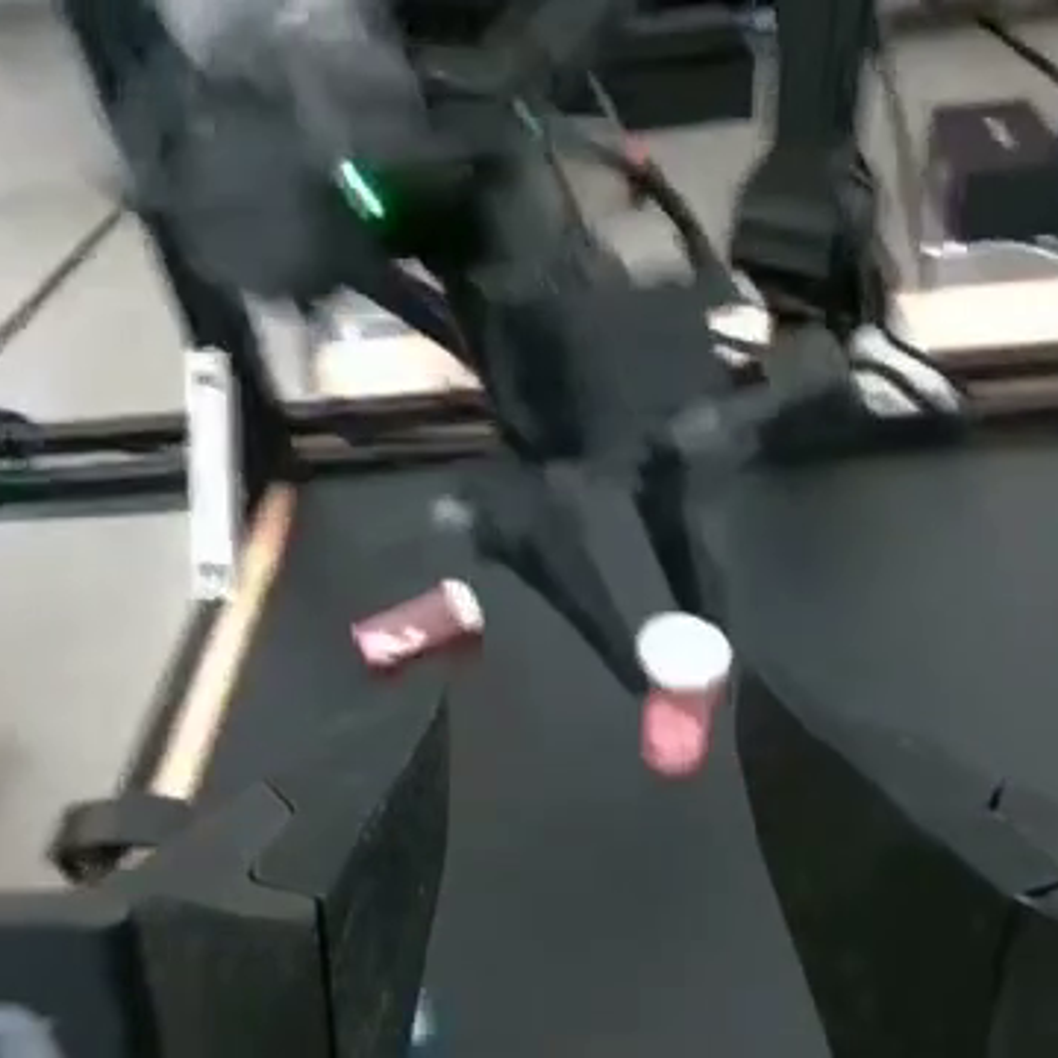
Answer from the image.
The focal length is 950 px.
> What's the actual width across the white cap seen at (683,648)? Give it in inches.
1
> The white cap seen at (683,648) — depth? Give it in inches.
12
